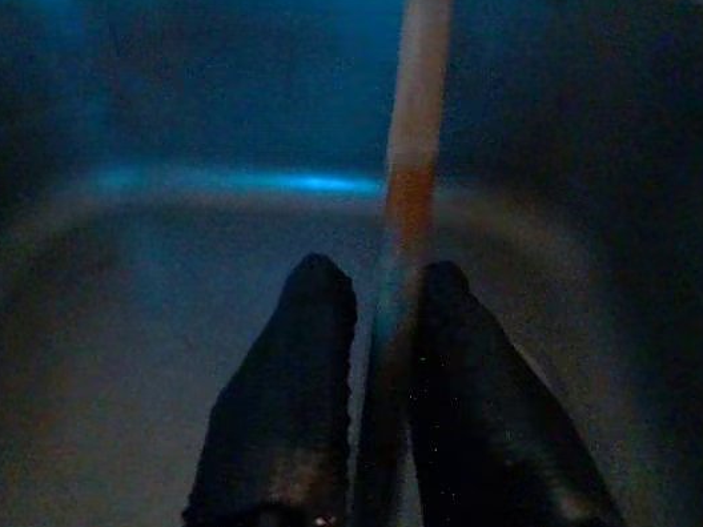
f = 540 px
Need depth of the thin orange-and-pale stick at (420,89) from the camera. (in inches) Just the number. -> 3.5
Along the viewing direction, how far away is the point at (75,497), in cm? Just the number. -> 27.6
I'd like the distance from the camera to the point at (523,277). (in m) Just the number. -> 0.344
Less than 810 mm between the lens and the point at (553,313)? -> yes
